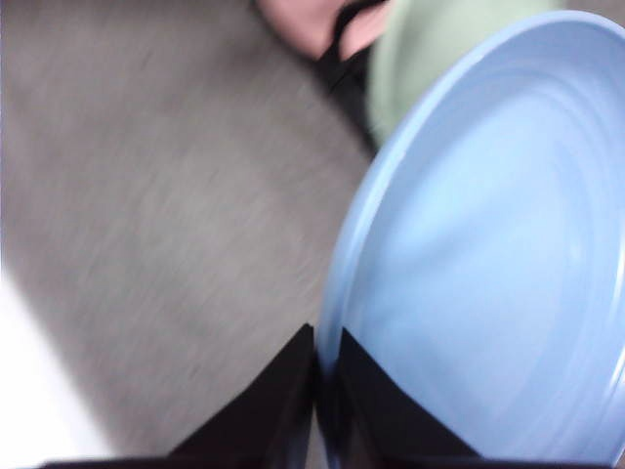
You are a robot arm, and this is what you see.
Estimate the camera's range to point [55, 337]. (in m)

0.262

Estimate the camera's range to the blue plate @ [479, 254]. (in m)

0.176

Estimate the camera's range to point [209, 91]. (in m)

0.347

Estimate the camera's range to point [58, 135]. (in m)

0.301

